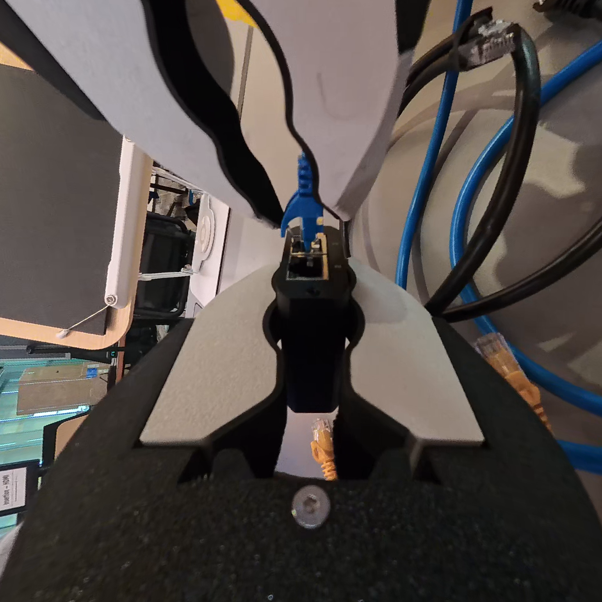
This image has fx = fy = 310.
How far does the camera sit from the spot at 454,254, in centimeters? 14.7 centimeters
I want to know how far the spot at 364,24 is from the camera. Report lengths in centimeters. 5.1 centimeters
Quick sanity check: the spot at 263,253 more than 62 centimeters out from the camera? no
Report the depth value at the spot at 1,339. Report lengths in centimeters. 154.7 centimeters
